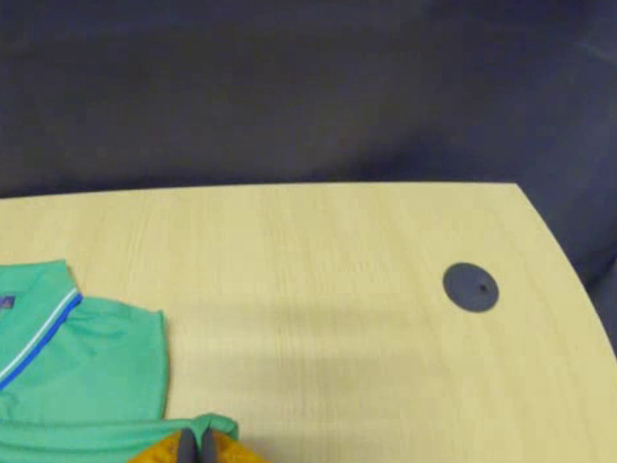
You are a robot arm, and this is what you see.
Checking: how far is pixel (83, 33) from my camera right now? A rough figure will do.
Roughly 261 millimetres

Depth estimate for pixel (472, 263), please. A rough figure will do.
Roughly 374 millimetres

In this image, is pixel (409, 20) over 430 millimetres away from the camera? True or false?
False

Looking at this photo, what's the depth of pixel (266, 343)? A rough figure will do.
Roughly 290 millimetres

